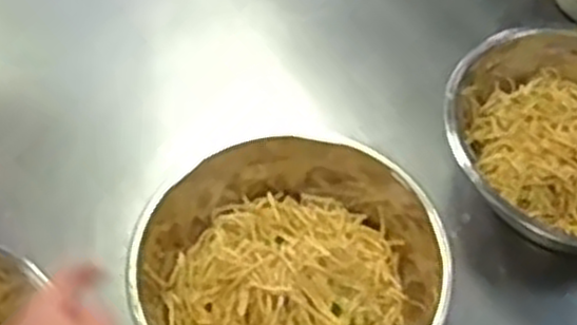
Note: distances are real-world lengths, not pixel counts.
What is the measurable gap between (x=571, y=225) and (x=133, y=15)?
0.510 metres

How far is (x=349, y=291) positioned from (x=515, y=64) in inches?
11.28

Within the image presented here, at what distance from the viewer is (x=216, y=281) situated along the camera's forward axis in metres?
0.629

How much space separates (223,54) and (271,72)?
0.209ft

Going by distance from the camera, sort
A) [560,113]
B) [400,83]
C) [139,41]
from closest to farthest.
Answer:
[560,113]
[400,83]
[139,41]

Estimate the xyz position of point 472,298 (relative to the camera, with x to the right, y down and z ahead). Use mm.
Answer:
(141, 103, 643)

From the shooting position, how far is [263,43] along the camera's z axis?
33.17 inches

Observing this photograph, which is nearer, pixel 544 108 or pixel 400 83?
pixel 544 108

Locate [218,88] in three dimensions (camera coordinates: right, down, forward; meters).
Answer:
(-0.074, -0.079, 0.862)

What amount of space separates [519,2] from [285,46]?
0.857 ft

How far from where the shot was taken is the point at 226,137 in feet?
2.744

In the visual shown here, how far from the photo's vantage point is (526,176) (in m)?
0.686

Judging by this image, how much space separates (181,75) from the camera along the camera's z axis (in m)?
0.882

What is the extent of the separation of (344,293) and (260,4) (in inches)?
13.99

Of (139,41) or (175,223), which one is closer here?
(175,223)

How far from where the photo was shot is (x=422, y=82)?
2.681 feet

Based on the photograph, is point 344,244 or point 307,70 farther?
point 307,70

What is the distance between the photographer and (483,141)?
0.725 meters

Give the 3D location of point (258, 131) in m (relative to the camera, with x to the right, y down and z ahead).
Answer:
(-0.030, -0.032, 0.829)

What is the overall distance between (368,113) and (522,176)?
0.562 feet

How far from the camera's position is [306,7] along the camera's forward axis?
33.87 inches

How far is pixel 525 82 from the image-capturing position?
763mm

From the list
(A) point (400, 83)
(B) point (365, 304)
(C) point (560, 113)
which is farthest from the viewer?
(A) point (400, 83)
